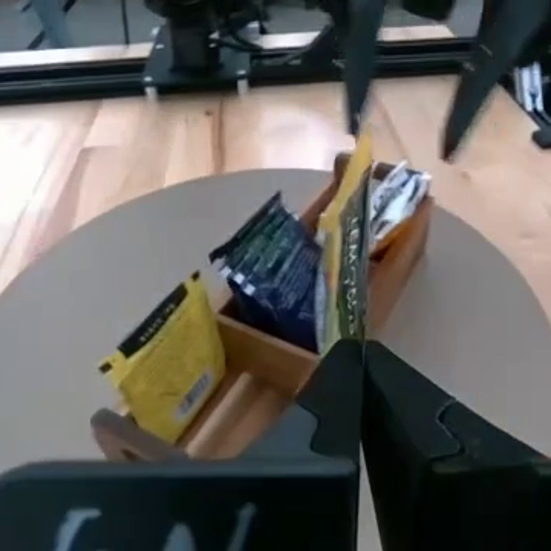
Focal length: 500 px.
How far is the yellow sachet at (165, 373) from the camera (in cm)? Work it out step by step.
Actual size ≈ 6.1 cm
Edges: (130, 410), (215, 324)
Apparent size = √((215 - 130)² + (410 - 324)²) = 121 px
Distance = focal length · actual size / apparent size = 500 · 6.1 / 121 = 25.2 cm
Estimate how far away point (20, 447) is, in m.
0.267
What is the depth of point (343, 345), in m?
0.102
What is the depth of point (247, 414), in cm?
26.9
